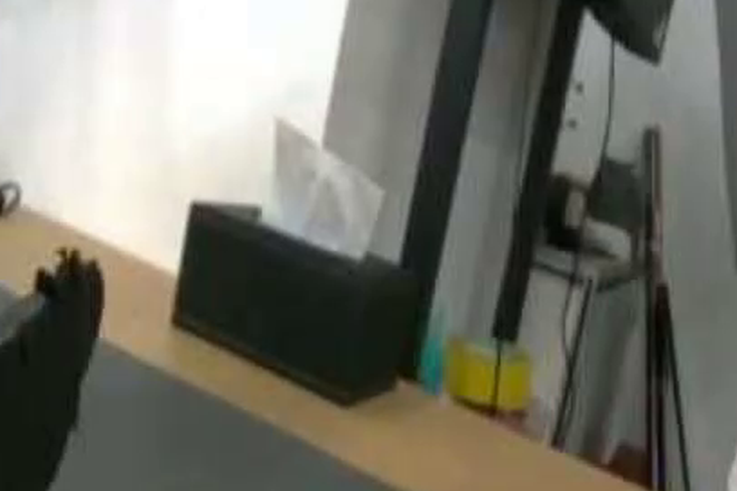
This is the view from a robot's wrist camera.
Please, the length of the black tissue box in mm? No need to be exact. 234 mm.
